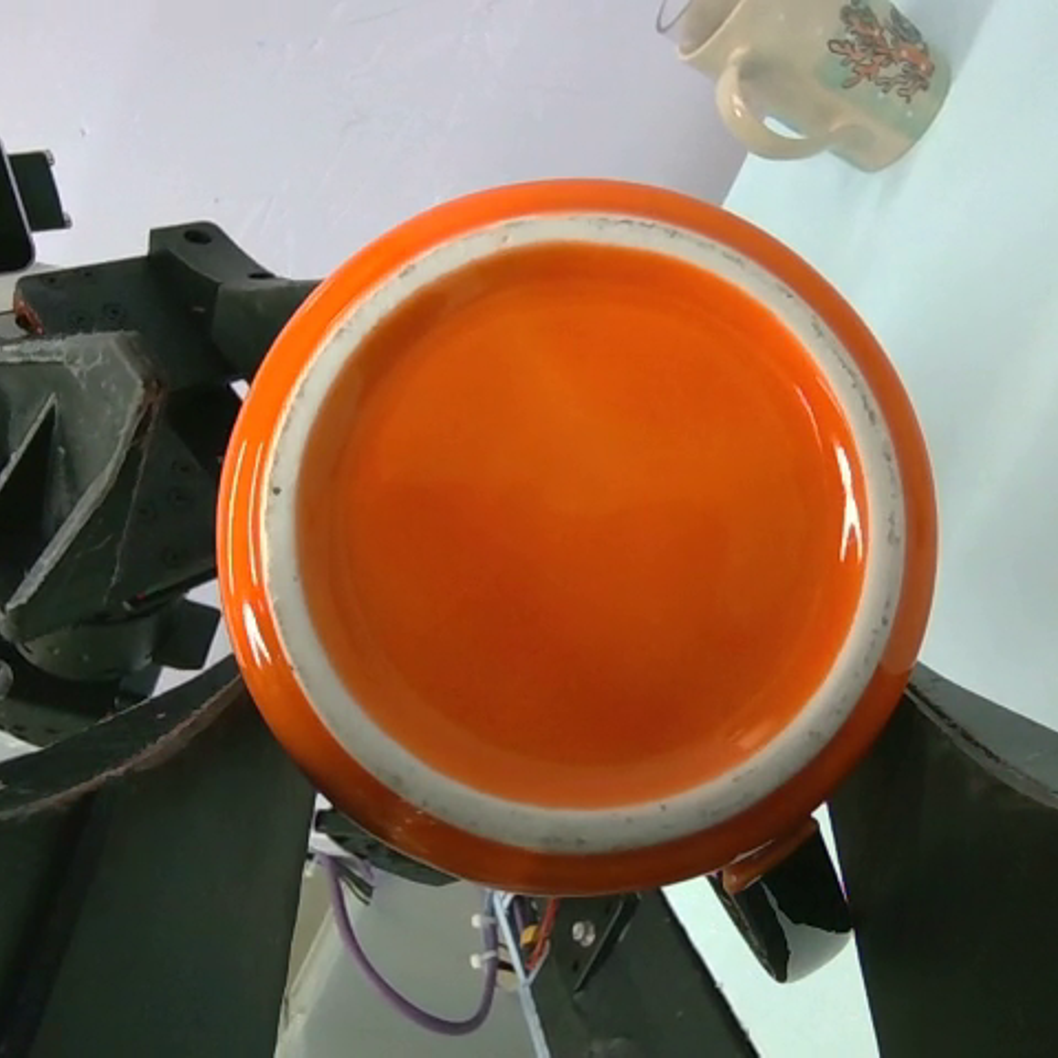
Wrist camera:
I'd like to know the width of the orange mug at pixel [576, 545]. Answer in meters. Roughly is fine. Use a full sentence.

The real-world width of the orange mug at pixel [576, 545] is close to 0.08 meters.

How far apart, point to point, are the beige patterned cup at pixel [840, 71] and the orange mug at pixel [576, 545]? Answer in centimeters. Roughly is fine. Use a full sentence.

The beige patterned cup at pixel [840, 71] and the orange mug at pixel [576, 545] are 47 centimeters apart.

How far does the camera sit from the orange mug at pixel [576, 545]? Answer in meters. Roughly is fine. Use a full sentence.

The orange mug at pixel [576, 545] lies at roughly 0.10 meters from the camera.

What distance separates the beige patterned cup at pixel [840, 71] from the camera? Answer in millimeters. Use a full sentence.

Relative to the camera, the beige patterned cup at pixel [840, 71] sits at a depth of 463 millimeters.

